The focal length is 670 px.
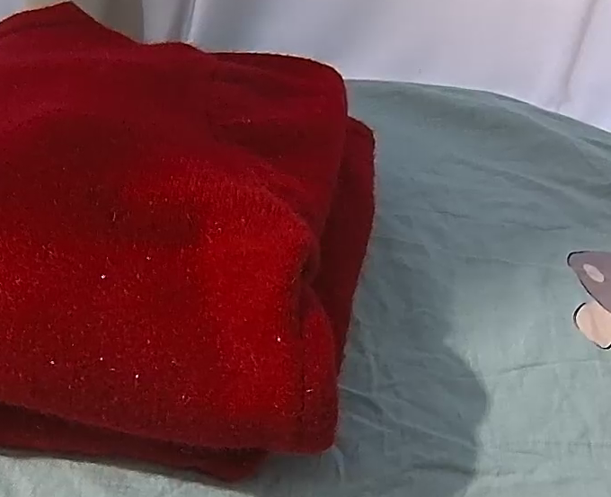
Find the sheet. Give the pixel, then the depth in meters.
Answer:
(544,415), 0.317 meters

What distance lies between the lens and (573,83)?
1.909 feet

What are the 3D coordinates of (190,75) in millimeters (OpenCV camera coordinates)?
(-58, -93, 347)

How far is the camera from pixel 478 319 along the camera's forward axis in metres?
0.360

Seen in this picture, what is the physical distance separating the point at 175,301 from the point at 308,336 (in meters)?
0.048

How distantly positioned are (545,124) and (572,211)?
0.118 metres

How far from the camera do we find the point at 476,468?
0.939 feet

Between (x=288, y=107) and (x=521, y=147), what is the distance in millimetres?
241

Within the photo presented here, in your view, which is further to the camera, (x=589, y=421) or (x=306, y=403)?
(x=589, y=421)

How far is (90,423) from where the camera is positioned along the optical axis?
0.741ft

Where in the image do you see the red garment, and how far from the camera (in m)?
[93, 271], 0.233 m

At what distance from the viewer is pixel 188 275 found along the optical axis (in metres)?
0.239

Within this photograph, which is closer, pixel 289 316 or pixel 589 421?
pixel 289 316

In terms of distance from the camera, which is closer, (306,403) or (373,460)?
(306,403)

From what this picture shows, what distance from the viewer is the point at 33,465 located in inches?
9.88

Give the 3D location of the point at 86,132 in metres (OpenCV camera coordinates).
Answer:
(-0.089, -0.051, 0.271)

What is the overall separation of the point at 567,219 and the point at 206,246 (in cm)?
30.2

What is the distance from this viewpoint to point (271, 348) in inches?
8.90

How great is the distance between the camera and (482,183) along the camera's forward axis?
0.462m
